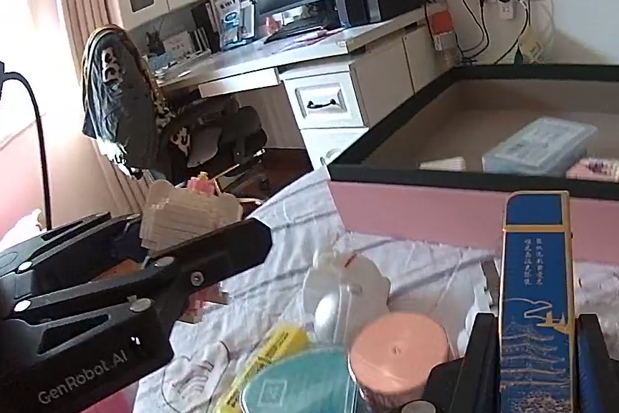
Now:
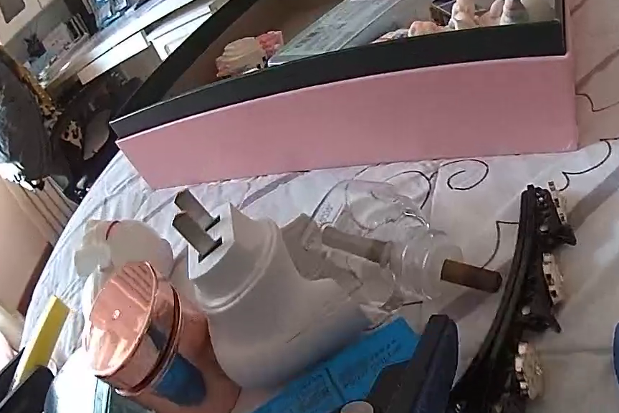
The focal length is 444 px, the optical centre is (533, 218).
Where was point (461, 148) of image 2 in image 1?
out of view
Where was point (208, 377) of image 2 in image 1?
hidden
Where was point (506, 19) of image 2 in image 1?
out of view
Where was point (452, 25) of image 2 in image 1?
out of view
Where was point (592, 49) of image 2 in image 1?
out of view
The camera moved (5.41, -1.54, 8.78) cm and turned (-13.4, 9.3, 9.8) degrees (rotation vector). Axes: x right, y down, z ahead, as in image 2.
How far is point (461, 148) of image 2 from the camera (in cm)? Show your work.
Match in image 1: out of view, so can't triangulate
Depth ≈ 18.7 cm
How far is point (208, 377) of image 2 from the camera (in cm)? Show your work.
Match in image 1: hidden, so can't triangulate
Depth ≈ 11.4 cm
